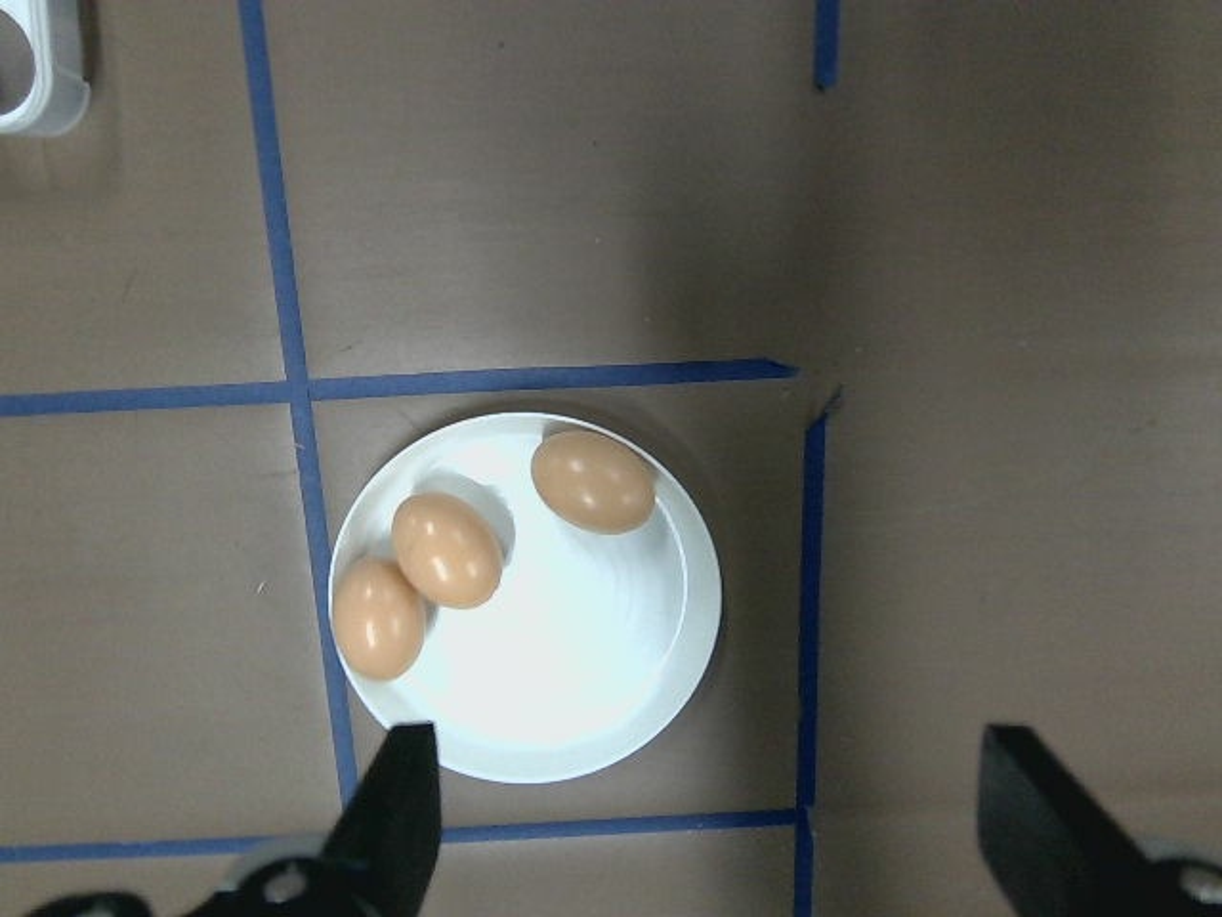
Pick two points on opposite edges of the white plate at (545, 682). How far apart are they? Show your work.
Physical span ≈ 18.6 cm
Opposite edges: (491, 414), (564, 778)
Span in the image = sqrt((564 - 491)^2 + (778 - 414)^2) = 371 px
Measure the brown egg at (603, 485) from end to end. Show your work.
Physical span ≈ 5.6 cm
Opposite edges: (535, 456), (651, 506)
Span in the image = sqrt((651 - 535)^2 + (506 - 456)^2) = 126 px
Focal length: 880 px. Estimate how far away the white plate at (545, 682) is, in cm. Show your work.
Distance = focal length * physical span / span in the image = 880 * 18.6 / 371 = 44.1 cm
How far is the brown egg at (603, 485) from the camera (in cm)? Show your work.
Distance = focal length * physical span / span in the image = 880 * 5.6 / 126 = 39.1 cm
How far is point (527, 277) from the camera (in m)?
0.393
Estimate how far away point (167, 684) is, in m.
0.442
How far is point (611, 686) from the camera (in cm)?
43.9
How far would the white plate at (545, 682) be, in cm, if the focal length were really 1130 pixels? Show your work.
Distance = focal length * physical span / span in the image = 1130 * 18.6 / 371 = 56.7 cm
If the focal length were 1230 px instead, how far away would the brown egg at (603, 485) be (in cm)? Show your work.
Distance = focal length * physical span / span in the image = 1230 * 5.6 / 126 = 54.7 cm
